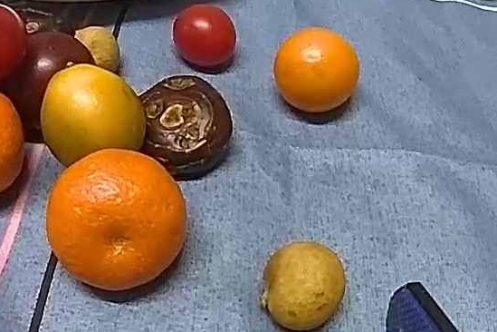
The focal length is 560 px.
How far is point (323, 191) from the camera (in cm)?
21.7
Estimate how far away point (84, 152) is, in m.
0.194
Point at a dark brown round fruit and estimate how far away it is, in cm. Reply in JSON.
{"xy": [189, 119], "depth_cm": 21.7}
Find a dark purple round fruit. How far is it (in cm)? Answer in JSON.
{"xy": [49, 50], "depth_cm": 22.3}
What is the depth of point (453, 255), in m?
0.190
